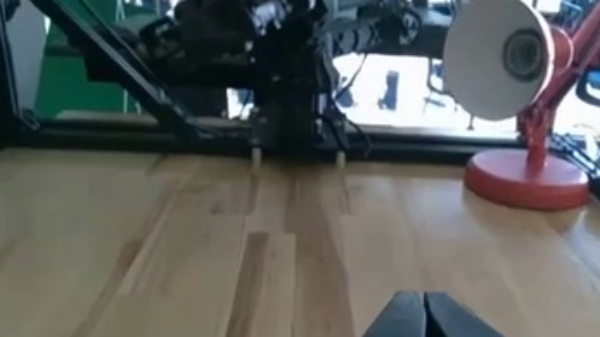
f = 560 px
true distance the spot at pixel 542,95 to the spot at pixel 151,241 (cm) = 46
the spot at pixel 329,25 distance from viewpoint (cm) = 73
foreground pick, the spot at pixel 599,325 vs the spot at pixel 542,95 = spot at pixel 599,325
deeper object, the spot at pixel 151,241 vs the spot at pixel 521,185 = spot at pixel 521,185
distance camera to the spot at pixel 121,265 (cm) = 48
depth of the spot at pixel 533,306 (cm) = 42
the spot at pixel 599,325 / the spot at pixel 533,306 distance (cm) = 5
